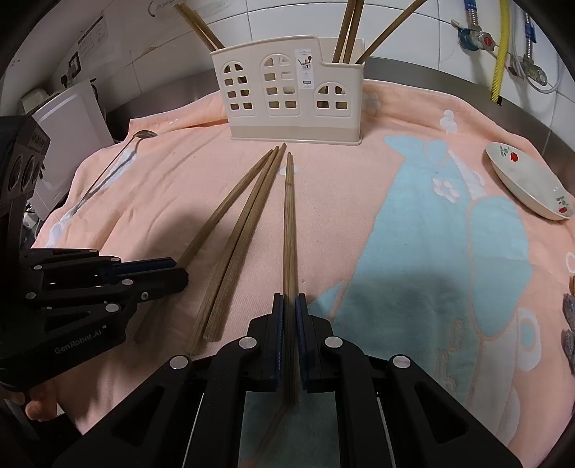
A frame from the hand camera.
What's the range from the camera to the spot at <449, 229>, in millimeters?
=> 152 millimeters.
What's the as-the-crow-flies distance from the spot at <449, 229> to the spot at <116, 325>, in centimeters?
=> 24 centimeters.
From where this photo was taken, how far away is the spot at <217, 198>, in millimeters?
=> 206 millimeters.
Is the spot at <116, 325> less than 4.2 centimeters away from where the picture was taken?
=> Nope.
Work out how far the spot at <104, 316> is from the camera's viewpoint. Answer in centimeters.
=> 7 centimeters.
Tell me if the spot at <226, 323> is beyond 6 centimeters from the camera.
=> Yep.
